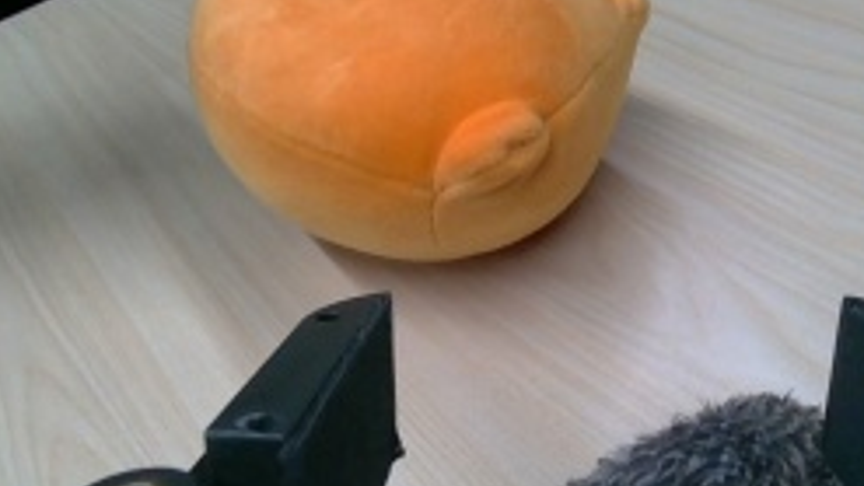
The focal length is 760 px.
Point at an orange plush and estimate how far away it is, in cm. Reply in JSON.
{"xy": [411, 43], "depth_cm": 20.4}
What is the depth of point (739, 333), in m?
0.227
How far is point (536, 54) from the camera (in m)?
0.208
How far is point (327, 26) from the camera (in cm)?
20.6
